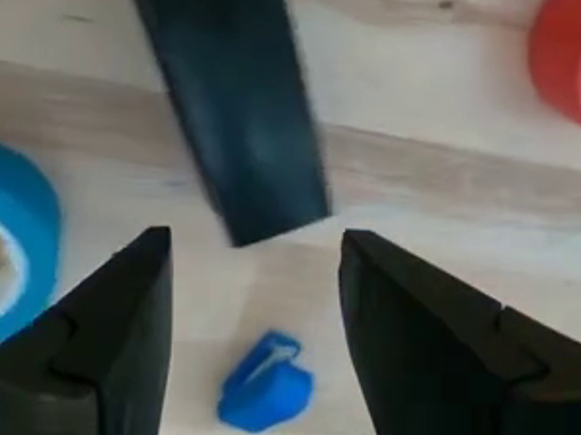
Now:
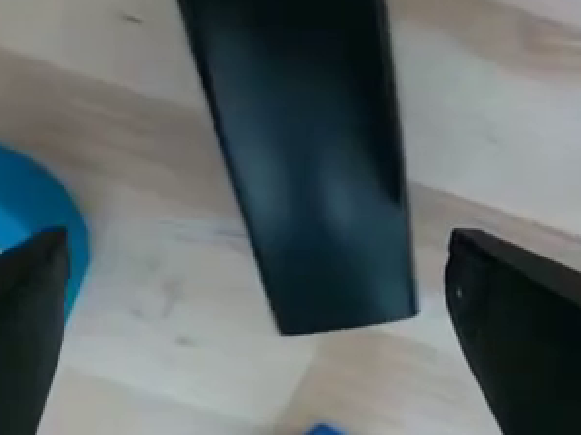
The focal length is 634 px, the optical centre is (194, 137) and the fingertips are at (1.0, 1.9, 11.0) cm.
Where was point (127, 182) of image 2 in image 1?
[87, 153]
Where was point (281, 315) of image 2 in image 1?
[232, 226]
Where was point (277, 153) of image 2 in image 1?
[218, 115]
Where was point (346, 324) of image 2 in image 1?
[280, 230]
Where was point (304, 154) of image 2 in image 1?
[236, 114]
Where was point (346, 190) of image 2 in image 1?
[269, 136]
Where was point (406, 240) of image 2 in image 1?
[317, 166]
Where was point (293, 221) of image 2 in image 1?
[227, 168]
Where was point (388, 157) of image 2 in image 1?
[300, 105]
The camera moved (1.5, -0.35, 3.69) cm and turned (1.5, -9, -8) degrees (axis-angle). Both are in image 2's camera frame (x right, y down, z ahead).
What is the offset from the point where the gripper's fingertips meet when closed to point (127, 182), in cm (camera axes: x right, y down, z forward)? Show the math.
In image 1: (87, 153)
Lens distortion: small
Without the rotation = (87, 153) rotated by (-1.5, 9, 8) degrees = (185, 161)
Shift in x = 185 - 127 = 58 px
Pixels from centre = 185 - 194 = -9 px
Depth = (focal length * move right - pixels from centre * move ahead) / shift = (634 * 1.5 - (-9) * 3.69) / 58 = (951 - (-33.21)) / 58 = 984.21 / 58 = 17.0 cm
Right of the camera = (x - centre x) * depth / focal length = (127 - 194) * 17.0 / 634 = -1.8 cm
Down from the camera = (y - centre y) * depth / focal length = (182 - 137) * 17.0 / 634 = 1.2 cm
Offset = (right, down, depth) - fingertips = (-1.8, 1.2, 17.0) - (1.0, 1.9, 11.0) = (-2.8, -0.7, 6.0) cm
Between the fingers? no
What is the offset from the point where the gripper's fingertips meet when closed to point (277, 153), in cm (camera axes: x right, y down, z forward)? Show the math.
In image 1: (218, 115)
Lens distortion: small
Without the rotation = (218, 115) rotated by (-1.5, 9, 8) degrees = (321, 142)
Shift in x = 321 - 277 = 44 px
Pixels from centre = 321 - 194 = 127 px
Depth = (focal length * move right - pixels from centre * move ahead) / shift = (634 * 1.5 - 127 * 3.69) / 44 = (951 - 468.63) / 44 = 482.37 / 44 = 11.0 cm
Right of the camera = (x - centre x) * depth / focal length = (277 - 194) * 11.0 / 634 = 1.4 cm
Down from the camera = (y - centre y) * depth / focal length = (153 - 137) * 11.0 / 634 = 0.3 cm
Offset = (right, down, depth) - fingertips = (1.4, 0.3, 11.0) - (1.0, 1.9, 11.0) = (0.4, -1.6, 0.0) cm
Between the fingers? maybe
